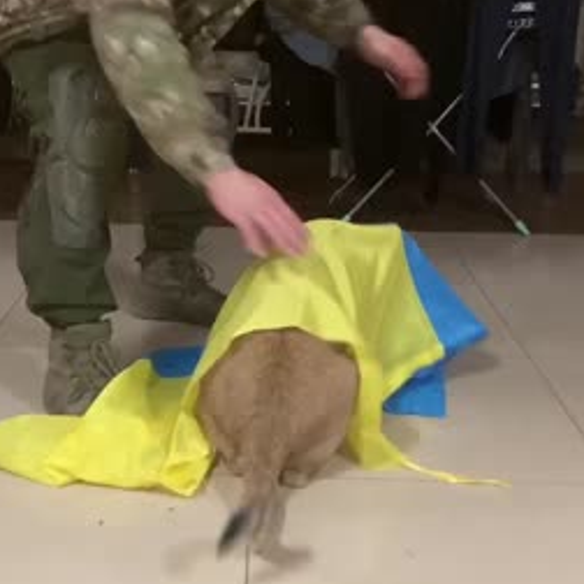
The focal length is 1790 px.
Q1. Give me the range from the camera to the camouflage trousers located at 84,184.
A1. About 3.584 m from the camera.

